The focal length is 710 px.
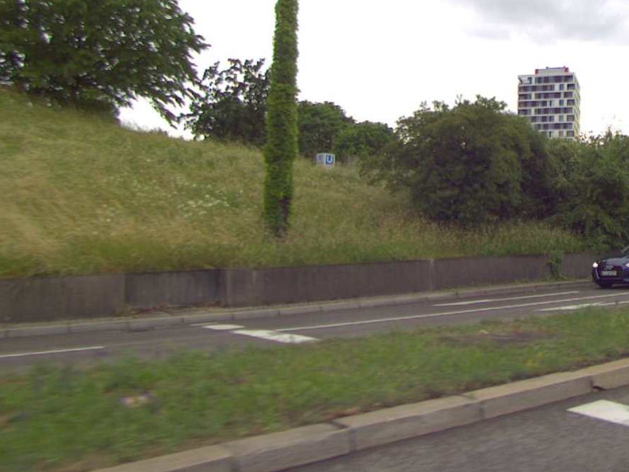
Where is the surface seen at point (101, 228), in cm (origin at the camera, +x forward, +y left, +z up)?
(1744, 488, 20)

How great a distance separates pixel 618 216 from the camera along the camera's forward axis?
2260 centimetres

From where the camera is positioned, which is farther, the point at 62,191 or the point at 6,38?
the point at 6,38

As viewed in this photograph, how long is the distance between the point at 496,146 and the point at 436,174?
6.51ft

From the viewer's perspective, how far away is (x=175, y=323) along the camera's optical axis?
14.5m

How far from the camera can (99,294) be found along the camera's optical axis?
48.4 ft

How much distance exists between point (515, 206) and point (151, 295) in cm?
1565

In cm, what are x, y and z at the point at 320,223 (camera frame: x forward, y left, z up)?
(1934, -22, 35)

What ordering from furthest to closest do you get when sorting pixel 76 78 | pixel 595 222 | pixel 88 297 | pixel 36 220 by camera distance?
pixel 76 78
pixel 595 222
pixel 36 220
pixel 88 297

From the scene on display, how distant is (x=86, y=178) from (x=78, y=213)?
3295 mm

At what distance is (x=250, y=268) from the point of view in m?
16.0

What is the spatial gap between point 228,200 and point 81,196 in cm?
402

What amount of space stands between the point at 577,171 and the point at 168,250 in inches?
608

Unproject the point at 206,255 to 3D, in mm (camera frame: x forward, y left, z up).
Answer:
(16682, 2377, -403)

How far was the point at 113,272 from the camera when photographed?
1528 cm

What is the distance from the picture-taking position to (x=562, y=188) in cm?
2584

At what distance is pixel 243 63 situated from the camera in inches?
2209

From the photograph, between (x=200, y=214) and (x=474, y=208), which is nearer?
(x=200, y=214)

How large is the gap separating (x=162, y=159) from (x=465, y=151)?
1002 cm

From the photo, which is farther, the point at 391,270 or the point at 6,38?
the point at 6,38

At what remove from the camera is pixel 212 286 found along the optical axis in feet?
53.4

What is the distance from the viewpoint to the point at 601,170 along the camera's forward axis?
22442 mm

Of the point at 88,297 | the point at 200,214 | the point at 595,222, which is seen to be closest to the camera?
the point at 88,297
